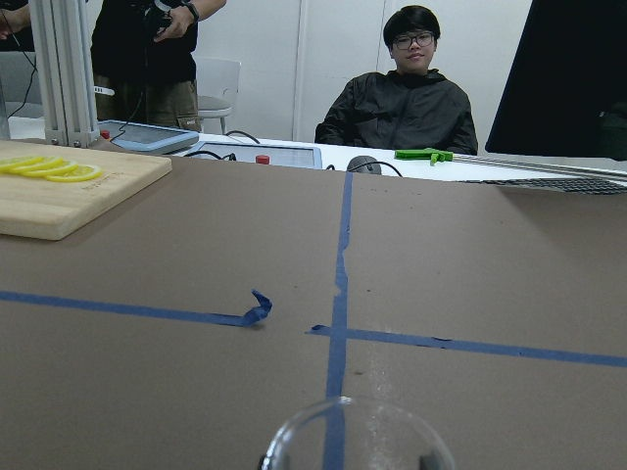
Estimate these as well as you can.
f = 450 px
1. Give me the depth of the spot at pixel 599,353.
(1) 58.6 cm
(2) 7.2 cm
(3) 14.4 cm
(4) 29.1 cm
(4)
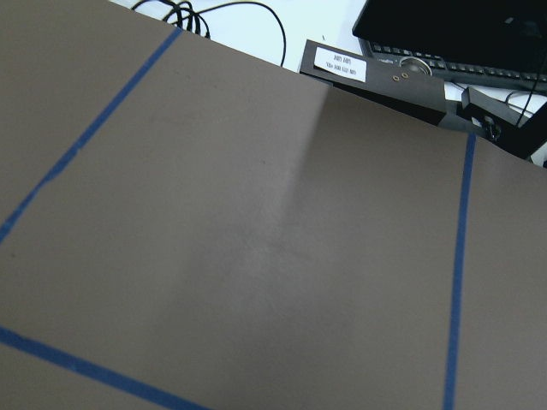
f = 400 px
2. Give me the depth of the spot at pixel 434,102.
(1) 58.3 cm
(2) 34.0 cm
(1)
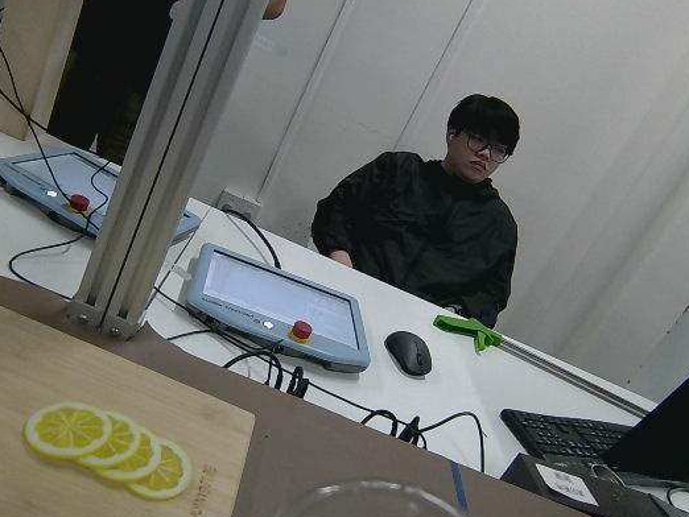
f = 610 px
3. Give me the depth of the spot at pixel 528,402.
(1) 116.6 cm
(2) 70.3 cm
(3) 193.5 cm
(1)
